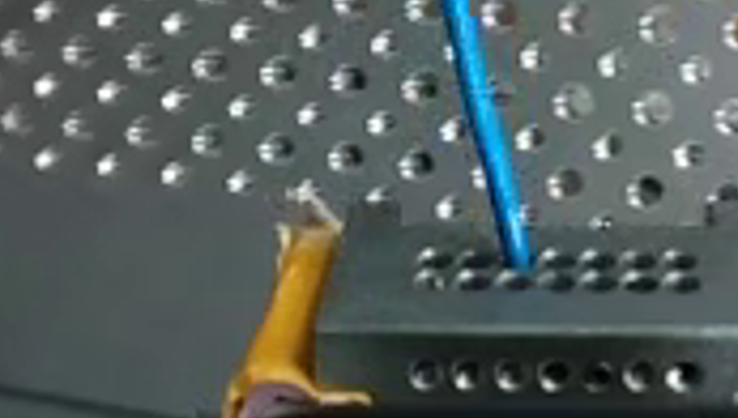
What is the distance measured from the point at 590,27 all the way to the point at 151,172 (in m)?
0.130

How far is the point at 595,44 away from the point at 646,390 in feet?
0.664

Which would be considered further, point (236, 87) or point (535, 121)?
point (236, 87)

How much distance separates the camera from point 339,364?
0.374 ft

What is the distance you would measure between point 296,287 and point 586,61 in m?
0.194

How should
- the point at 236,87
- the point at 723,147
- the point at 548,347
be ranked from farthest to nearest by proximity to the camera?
the point at 236,87 → the point at 723,147 → the point at 548,347

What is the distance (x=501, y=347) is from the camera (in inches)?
4.32

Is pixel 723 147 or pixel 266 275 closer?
pixel 723 147

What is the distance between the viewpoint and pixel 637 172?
0.302 meters

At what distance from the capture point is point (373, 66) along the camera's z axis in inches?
12.87

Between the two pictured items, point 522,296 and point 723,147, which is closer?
point 522,296

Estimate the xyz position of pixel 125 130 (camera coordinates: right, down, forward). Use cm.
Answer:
(-6.5, -2.2, 36.1)

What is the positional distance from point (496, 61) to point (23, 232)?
0.151 metres

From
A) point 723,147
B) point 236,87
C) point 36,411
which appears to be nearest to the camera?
point 723,147

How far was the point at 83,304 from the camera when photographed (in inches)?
14.84

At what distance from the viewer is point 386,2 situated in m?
0.322

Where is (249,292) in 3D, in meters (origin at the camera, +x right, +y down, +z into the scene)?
(-0.032, 0.023, 0.354)

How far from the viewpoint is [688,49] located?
29.2cm

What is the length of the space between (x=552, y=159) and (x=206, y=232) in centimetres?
10.1

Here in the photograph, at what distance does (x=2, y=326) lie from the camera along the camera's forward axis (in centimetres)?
39.0

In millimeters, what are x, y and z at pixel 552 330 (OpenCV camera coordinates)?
(16, 10, 109)

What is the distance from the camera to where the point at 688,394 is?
0.109m

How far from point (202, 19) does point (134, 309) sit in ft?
0.277
